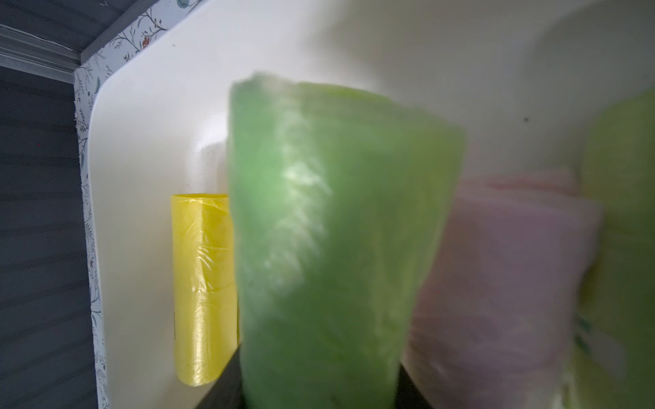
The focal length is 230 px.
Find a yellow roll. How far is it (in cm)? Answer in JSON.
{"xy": [203, 249], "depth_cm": 15.5}
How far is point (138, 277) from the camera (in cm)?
17.3
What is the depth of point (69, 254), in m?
0.441
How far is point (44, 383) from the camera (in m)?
0.424
